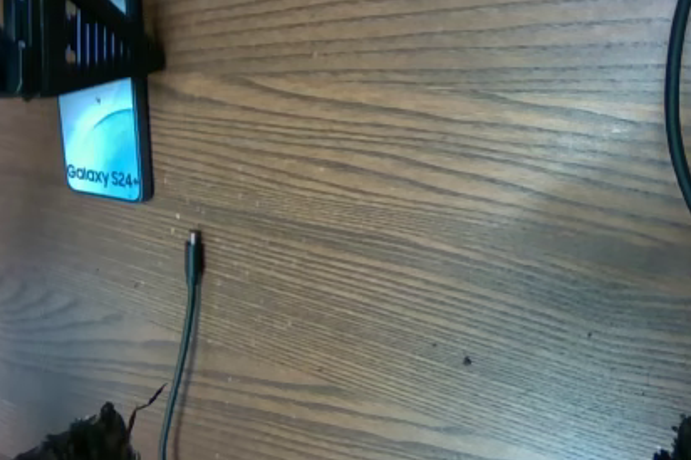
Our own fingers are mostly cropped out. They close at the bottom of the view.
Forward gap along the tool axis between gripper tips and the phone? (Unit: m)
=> roughly 0.258 meters
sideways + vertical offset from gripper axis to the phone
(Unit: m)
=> left 0.187 meters, up 0.008 meters
